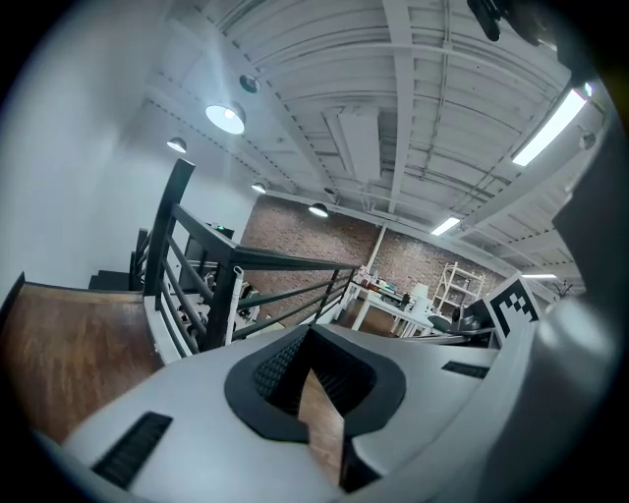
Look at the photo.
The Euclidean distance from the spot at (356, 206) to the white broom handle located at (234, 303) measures 517 cm.
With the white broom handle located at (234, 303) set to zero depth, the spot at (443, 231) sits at 230 cm.
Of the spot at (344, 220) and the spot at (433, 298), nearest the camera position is the spot at (433, 298).
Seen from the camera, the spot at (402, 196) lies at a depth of 344 cm.
